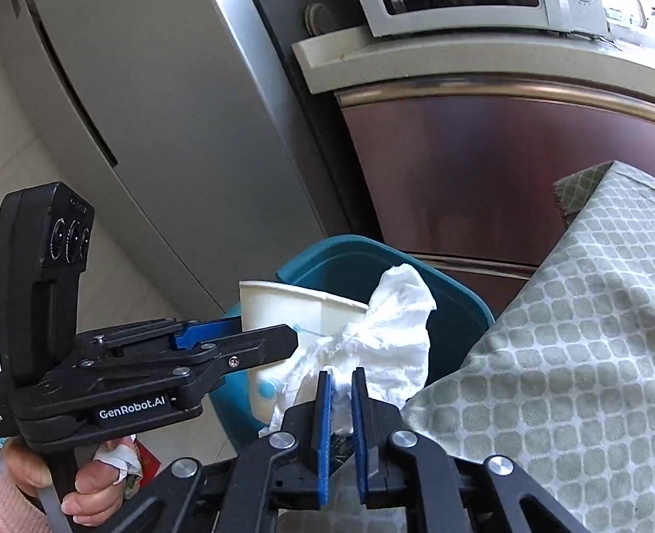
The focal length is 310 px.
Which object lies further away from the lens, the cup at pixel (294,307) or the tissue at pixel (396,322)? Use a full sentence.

Seen from the camera, of the cup at pixel (294,307) and the tissue at pixel (396,322) the further one is the cup.

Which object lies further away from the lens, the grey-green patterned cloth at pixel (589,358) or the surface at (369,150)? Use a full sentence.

Seen from the camera, of the grey-green patterned cloth at pixel (589,358) and the surface at (369,150) the further one is the surface at (369,150).

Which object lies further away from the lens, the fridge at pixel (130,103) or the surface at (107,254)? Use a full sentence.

Seen from the camera, of the fridge at pixel (130,103) and the surface at (107,254) the further one is the surface at (107,254).

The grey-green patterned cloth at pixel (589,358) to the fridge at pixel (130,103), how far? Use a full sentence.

The vector from the grey-green patterned cloth at pixel (589,358) to the fridge at pixel (130,103) has a length of 693 mm.

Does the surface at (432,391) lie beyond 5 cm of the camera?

Yep

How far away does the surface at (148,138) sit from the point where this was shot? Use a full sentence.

The surface at (148,138) lies at roughly 505 mm from the camera.

